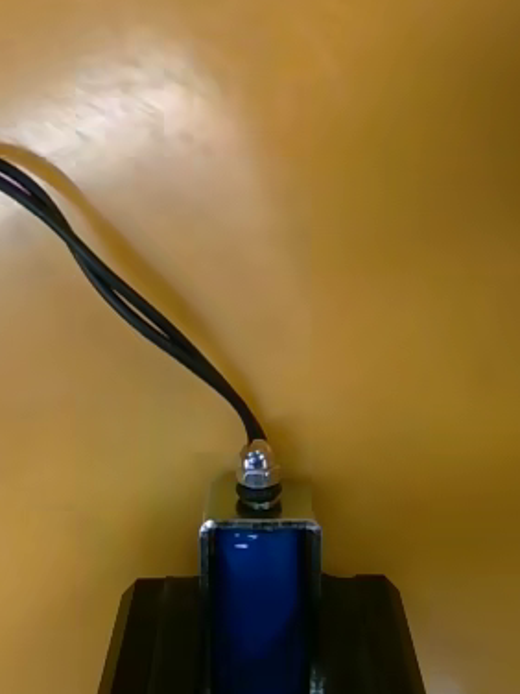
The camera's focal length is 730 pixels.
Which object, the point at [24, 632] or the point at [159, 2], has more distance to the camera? the point at [24, 632]
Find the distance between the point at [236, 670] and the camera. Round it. 10 cm
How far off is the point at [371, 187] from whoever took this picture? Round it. 10 cm
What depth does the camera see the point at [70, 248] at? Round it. 10 cm
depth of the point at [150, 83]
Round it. 10 cm
